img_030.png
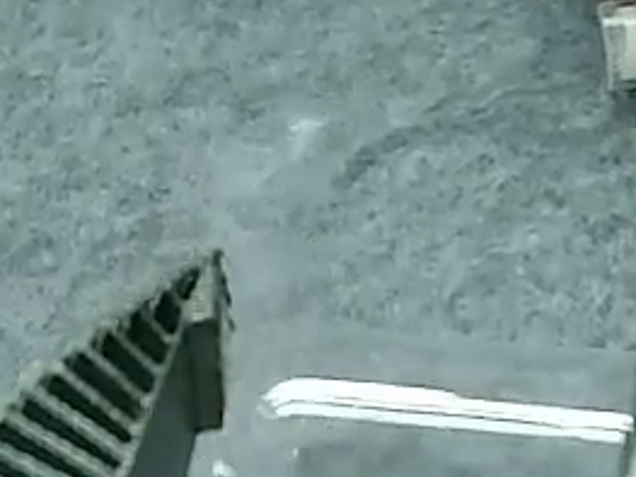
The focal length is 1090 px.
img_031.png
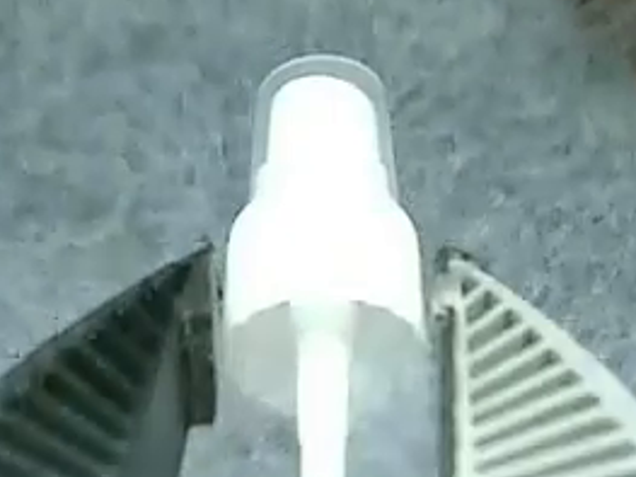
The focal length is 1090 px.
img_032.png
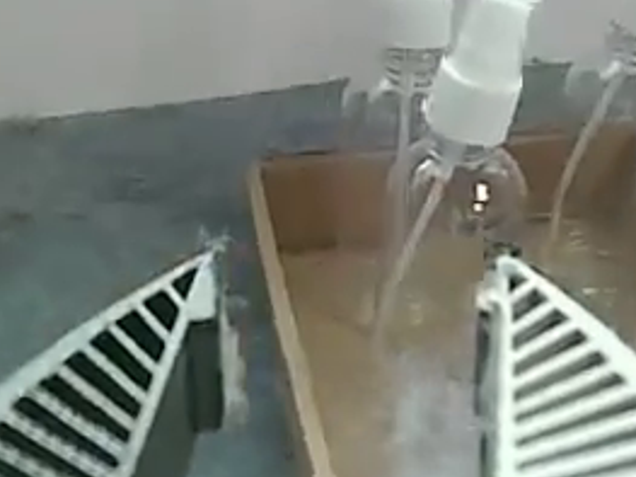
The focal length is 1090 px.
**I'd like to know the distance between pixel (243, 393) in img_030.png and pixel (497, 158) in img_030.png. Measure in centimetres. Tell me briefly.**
About 6.7 cm, straight-line.

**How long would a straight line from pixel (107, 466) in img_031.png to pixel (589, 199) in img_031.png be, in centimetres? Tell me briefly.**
The distance is about 15.5 cm.

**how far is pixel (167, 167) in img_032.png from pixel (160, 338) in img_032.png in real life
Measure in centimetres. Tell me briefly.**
Roughly 33.0 cm.

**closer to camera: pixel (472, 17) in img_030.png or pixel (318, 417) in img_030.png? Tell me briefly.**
It looks like pixel (318, 417) in img_030.png is nearer.

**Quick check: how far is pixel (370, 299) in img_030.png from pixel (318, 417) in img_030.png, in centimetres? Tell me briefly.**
Approximately 2.4 cm.

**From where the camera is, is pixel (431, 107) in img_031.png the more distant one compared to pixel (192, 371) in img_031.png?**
Yes

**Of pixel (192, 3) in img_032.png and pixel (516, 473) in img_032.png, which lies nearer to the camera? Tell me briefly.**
Pixel (516, 473) in img_032.png is closer to the camera.

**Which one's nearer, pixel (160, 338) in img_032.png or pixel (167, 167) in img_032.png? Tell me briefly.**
Should be pixel (160, 338) in img_032.png.

